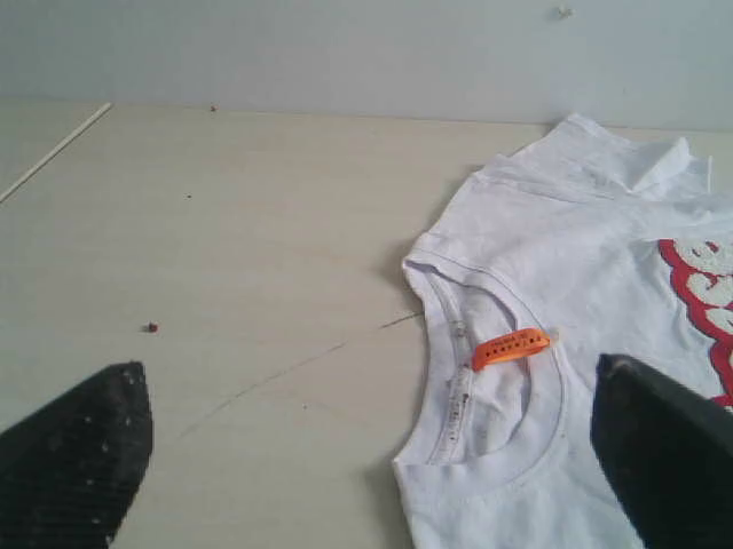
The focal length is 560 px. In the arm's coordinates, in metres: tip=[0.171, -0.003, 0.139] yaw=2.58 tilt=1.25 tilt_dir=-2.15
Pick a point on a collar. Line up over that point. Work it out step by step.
Collar: at (435, 303)
Spot straight below the gripper: below the picture
Gap right in the picture ≈ 0.056 m
Gap up in the picture ≈ 0.211 m
Picture right, in the arm's axes = (cos(yaw), sin(yaw)) = (cos(2.58), sin(2.58)) = (-0.846, 0.533)
Picture up, in the arm's axes = (-sin(yaw), cos(yaw)) = (-0.533, -0.846)
Move = gap right · picture right + gap up · picture up = 0.056 · (-0.846, 0.533) + 0.211 · (-0.533, -0.846) = (-0.160, -0.149) m
Goal = tip + move = (0.171, -0.003) + (-0.160, -0.149) = (0.011, -0.152) m
Length of the move = √((-0.160)² + (-0.149)²) = 0.219 m
Lined up before the move (within 0.02 m)? 0.219 ≥ 0.02, so no
